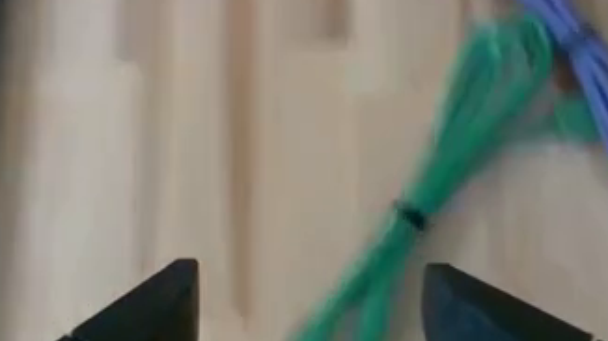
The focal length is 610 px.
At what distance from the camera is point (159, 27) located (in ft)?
1.000

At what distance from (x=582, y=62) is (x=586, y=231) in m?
0.061

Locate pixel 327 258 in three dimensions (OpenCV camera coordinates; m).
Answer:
(0.009, 0.036, 0.248)

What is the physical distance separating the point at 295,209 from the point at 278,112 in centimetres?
4.6

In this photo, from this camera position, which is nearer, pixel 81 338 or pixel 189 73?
pixel 81 338

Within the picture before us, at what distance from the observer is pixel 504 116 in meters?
0.238

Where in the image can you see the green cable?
(429, 187)

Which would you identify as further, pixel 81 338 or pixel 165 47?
pixel 165 47

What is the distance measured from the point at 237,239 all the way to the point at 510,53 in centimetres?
13.4

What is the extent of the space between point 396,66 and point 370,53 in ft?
0.044

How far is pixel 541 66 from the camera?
236mm

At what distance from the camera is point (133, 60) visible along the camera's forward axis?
0.304 m

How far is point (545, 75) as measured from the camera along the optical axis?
0.775 ft

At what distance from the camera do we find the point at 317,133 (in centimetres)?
26.5

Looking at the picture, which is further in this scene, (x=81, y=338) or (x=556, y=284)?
(x=556, y=284)

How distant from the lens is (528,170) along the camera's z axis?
23.6cm

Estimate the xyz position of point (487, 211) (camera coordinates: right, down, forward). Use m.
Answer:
(0.070, 0.016, 0.236)

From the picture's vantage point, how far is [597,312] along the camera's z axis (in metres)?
0.216
